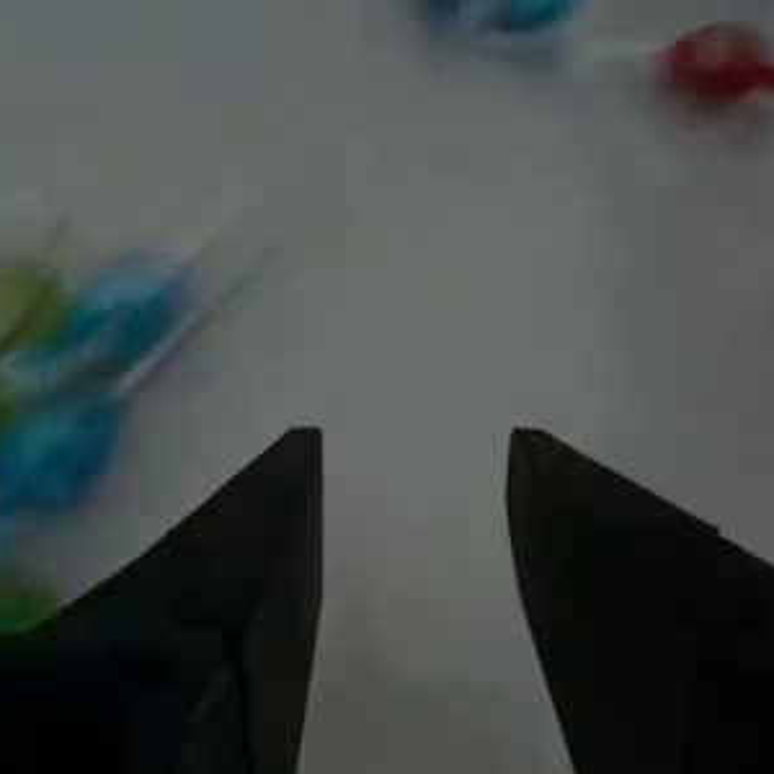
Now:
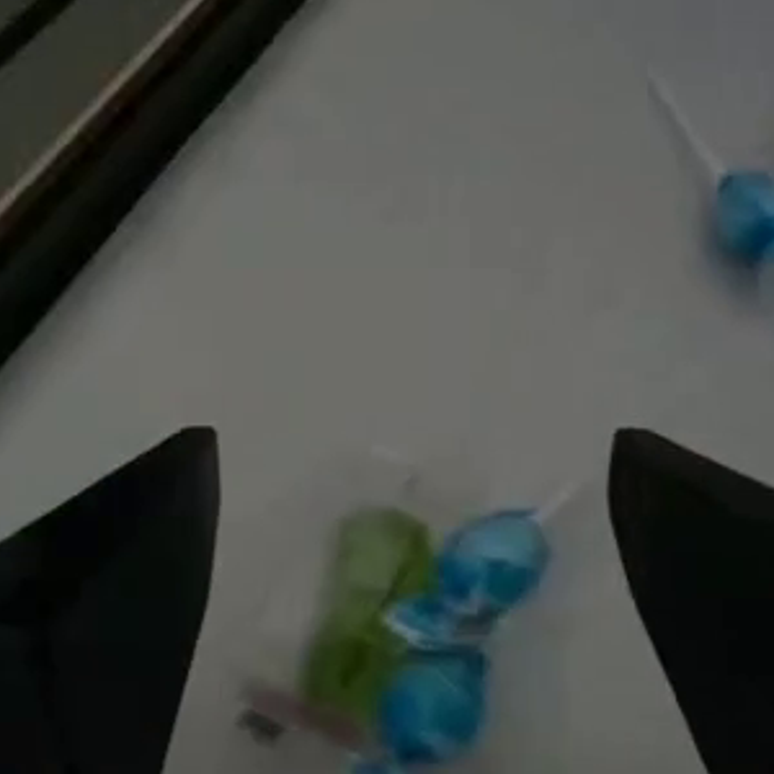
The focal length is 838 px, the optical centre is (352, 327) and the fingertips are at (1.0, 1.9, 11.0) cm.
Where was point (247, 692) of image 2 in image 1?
out of view
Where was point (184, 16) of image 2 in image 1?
out of view
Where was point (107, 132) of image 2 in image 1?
out of view
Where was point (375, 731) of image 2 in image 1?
out of view
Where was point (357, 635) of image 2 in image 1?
out of view
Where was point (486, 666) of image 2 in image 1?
[117, 408]
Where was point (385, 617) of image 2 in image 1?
out of view
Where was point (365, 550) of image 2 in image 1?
out of view
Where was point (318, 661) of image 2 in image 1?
out of view
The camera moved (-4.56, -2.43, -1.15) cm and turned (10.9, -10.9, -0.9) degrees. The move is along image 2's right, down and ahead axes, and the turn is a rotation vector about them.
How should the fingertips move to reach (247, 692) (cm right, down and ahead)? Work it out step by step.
Match in image 1: out of view, so can't triangulate
Depth by eye ≈ 18.3 cm
Right of the camera = (x − centre x) × depth ÷ focal length = (247 − 352) × 18.3 ÷ 838 = -2.3 cm
Down from the camera = (y − centre y) × depth ÷ focal length = (692 − 327) × 18.3 ÷ 838 = 8.0 cm
From the fingertips = (right, down, depth) − fingertips = (-2.3, 8.0, 18.3) − (1.0, 1.9, 11.0) = (-3.3, 6.1, 7.3) cm
Between the fingers? no
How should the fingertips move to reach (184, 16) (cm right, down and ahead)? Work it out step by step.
Match in image 1: out of view, so can't triangulate
Depth by eye ≈ 29.2 cm
Right of the camera = (x − centre x) × depth ÷ focal length = (184 − 352) × 29.2 ÷ 838 = -5.9 cm
Down from the camera = (y − centre y) × depth ÷ focal length = (16 − 327) × 29.2 ÷ 838 = -10.8 cm
From the fingertips = (right, down, depth) − fingertips = (-5.9, -10.8, 29.2) − (1.0, 1.9, 11.0) = (-6.9, -12.7, 18.2) cm
Between the fingers? no
